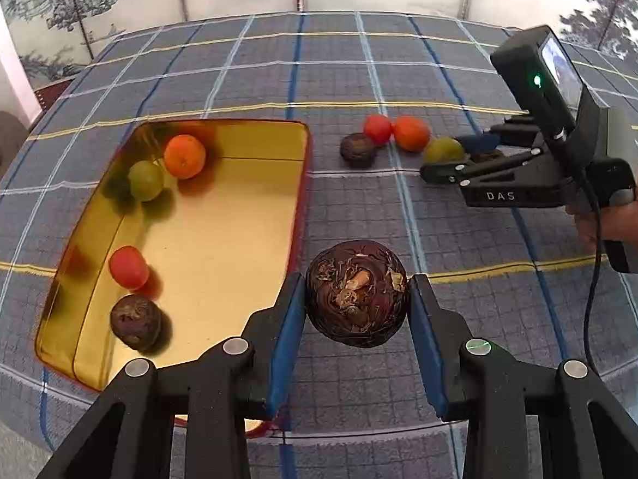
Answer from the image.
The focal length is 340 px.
1. Ignore everything else; how wide is the dark brown fruit seen at 357,282? Roughly is fine.
3 cm
2. From the camera's point of view, which is nearer: the green fruit seen at 145,177 or the dark brown fruit seen at 357,282?
the dark brown fruit
